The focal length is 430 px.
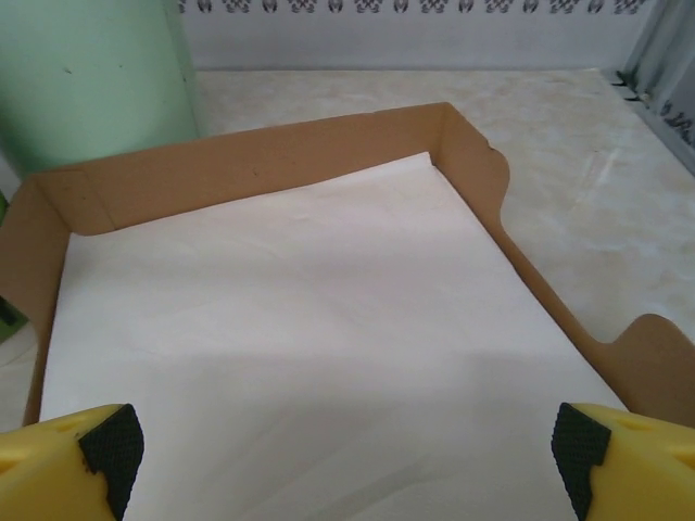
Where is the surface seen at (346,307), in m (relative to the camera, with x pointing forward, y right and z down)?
(0.183, 0.000, 0.018)

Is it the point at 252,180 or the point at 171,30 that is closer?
the point at 171,30

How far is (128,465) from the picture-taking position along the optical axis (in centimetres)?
8.9

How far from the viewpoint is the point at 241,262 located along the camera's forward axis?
20.0cm

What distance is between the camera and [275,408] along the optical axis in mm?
156

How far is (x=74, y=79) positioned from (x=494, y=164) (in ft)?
0.598

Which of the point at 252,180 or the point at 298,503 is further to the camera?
the point at 252,180

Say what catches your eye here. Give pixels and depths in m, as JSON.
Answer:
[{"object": "cardboard tray", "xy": [272, 163], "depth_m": 0.223}]

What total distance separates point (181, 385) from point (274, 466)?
4.7 centimetres

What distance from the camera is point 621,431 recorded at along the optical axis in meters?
0.075

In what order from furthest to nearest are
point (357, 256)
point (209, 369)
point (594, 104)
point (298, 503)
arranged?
point (594, 104) → point (357, 256) → point (209, 369) → point (298, 503)

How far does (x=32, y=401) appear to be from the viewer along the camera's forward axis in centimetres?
15.7

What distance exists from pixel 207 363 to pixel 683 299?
0.229 meters

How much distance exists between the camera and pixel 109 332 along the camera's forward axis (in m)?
0.174

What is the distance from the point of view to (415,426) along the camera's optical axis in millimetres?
152

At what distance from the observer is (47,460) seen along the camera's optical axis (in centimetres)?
6.7

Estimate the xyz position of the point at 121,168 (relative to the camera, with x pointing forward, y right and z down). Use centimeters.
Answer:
(19.9, -10.6, -4.5)

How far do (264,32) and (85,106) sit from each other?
0.924ft
